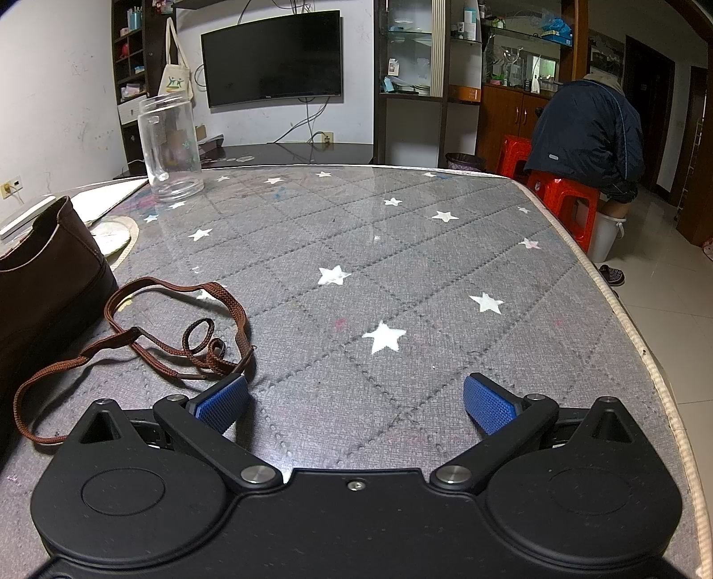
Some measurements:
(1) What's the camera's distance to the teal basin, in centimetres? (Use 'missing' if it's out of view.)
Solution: missing
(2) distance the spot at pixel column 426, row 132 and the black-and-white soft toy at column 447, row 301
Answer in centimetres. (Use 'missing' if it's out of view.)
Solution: missing
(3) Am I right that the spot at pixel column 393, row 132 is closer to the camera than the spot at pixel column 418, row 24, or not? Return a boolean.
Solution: False
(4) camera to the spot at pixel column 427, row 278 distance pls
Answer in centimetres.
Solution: 22.1 cm
